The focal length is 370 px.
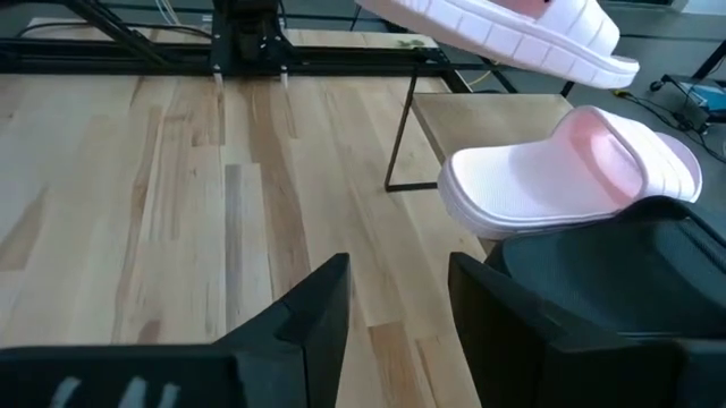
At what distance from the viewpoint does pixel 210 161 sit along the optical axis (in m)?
0.48

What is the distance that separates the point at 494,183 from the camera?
0.27 meters

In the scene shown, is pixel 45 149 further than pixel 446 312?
Yes

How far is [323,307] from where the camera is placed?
0.07 m

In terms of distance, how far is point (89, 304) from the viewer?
1.097 feet

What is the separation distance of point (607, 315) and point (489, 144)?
0.611ft

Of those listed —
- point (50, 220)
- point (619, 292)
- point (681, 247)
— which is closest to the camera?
point (619, 292)

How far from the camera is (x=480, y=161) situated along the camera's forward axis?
277 millimetres

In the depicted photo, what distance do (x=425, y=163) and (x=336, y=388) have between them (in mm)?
479

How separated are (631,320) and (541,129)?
22.6cm

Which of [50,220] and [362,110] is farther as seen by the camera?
[362,110]

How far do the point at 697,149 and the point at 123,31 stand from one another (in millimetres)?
3027

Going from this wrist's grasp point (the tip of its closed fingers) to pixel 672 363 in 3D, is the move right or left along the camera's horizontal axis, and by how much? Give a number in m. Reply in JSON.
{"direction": "right", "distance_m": 0.021}

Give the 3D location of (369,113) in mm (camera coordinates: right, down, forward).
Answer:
(-2, -149, 603)

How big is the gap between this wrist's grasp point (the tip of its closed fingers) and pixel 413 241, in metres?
0.34

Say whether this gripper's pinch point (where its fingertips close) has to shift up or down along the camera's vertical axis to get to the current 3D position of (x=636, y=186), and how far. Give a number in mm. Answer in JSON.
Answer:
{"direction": "up", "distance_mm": 32}

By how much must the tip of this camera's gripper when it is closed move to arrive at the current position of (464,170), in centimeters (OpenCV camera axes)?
(5.7, -4.3, 15.5)

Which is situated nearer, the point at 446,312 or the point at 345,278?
the point at 345,278

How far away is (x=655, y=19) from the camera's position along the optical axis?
348.0 cm

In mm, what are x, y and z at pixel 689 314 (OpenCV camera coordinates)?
(185, 64, 212)

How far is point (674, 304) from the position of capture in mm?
215

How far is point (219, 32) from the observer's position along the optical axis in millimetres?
643

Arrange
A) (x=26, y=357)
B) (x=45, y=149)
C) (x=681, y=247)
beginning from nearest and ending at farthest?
(x=26, y=357)
(x=681, y=247)
(x=45, y=149)

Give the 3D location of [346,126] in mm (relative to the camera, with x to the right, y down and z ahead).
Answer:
(-37, -122, 573)

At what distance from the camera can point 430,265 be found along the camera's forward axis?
1.393 feet

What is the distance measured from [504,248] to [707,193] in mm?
2563

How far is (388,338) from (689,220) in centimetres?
26.3
